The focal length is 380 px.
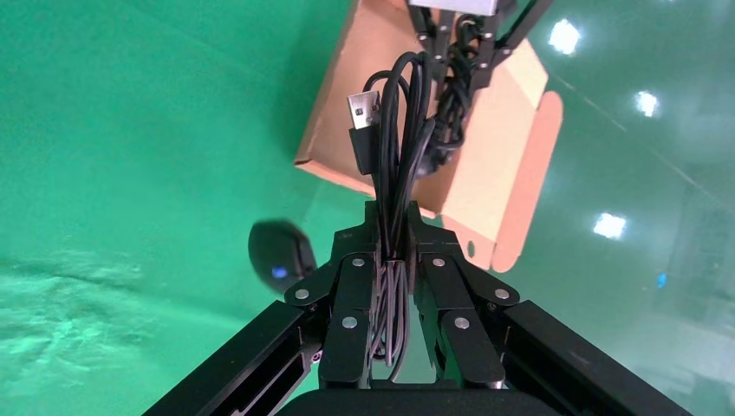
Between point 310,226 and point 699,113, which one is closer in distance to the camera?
point 310,226

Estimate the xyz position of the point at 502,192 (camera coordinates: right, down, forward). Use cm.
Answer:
(19.7, -2.9, 56.3)

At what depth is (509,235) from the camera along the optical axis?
58.1cm

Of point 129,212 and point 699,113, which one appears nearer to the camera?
point 129,212

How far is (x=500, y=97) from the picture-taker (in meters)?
0.51

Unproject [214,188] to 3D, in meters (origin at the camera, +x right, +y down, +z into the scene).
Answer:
(-0.160, -0.024, 0.389)

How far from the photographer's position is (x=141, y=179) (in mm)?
358

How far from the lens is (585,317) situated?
2.311ft

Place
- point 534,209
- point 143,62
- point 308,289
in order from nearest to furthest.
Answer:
point 308,289 → point 143,62 → point 534,209

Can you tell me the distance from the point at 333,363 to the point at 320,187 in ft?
1.22

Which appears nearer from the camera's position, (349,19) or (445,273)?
(445,273)

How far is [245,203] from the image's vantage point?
0.41 meters

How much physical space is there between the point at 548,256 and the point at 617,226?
20.0 centimetres

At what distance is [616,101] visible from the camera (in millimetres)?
683

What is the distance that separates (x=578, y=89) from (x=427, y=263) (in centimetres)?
65.6

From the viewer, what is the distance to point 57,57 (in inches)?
12.65

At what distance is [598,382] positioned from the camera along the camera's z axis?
7.4cm

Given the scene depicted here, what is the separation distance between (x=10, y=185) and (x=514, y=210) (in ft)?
1.93

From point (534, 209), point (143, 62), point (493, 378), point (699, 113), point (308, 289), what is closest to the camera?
point (493, 378)

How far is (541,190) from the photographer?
614mm

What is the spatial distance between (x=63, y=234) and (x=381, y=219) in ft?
1.11

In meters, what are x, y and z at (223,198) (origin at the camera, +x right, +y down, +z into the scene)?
(-0.153, -0.015, 0.394)

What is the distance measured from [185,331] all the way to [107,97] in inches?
9.36
